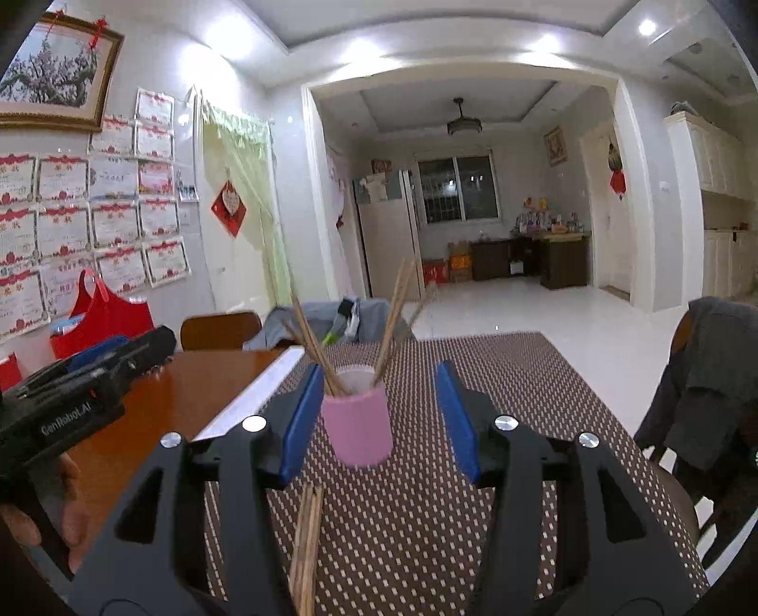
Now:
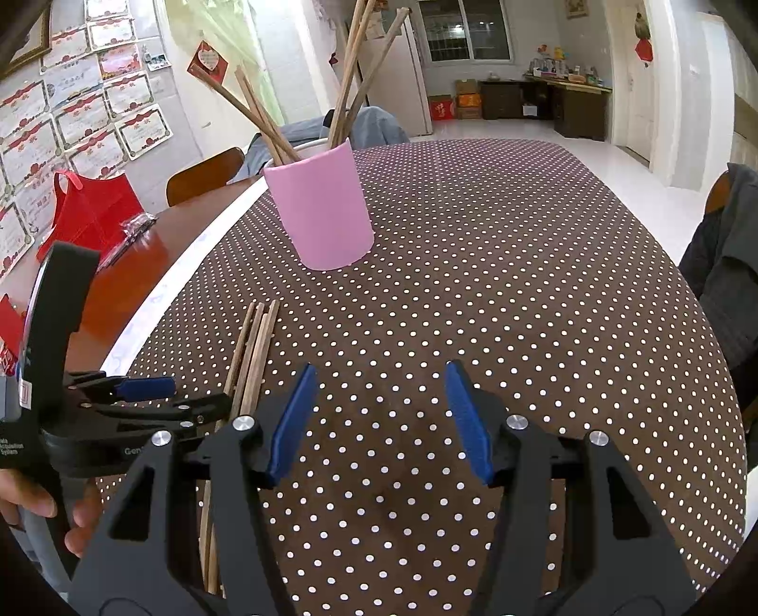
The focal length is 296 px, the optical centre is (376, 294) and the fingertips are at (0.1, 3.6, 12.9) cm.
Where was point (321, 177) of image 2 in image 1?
[363, 411]
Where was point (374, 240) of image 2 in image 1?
[393, 444]
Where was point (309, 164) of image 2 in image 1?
[355, 402]
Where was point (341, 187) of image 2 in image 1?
[376, 417]
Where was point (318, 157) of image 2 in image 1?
[362, 398]
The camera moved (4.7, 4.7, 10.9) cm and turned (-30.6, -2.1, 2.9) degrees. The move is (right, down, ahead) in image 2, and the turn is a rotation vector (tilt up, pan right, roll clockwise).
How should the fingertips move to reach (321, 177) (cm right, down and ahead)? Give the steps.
Same point in image 1: (363, 411)
Lens distortion: too large to triangulate
Depth ≈ 22.5 cm
Right of the camera ≈ -4.5 cm
Down from the camera ≈ -9.5 cm
From the fingertips = (right, down, depth) − fingertips = (-4.5, -9.5, 22.5) − (0.1, 3.6, 12.9) = (-4.6, -13.1, 9.6) cm
Would the fingertips close on that exact spot? no
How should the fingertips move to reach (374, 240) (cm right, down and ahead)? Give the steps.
Same point in image 1: (393, 444)
Lens distortion: too large to triangulate
Depth ≈ 31.5 cm
Right of the camera = (x − centre x) × depth ÷ focal length = (374 − 376) × 31.5 ÷ 296 = -0.2 cm
Down from the camera = (y − centre y) × depth ÷ focal length = (240 − 294) × 31.5 ÷ 296 = -5.7 cm
From the fingertips = (right, down, depth) − fingertips = (-0.2, -5.7, 31.5) − (0.1, 3.6, 12.9) = (-0.3, -9.3, 18.6) cm
Would the fingertips close on that exact spot? no
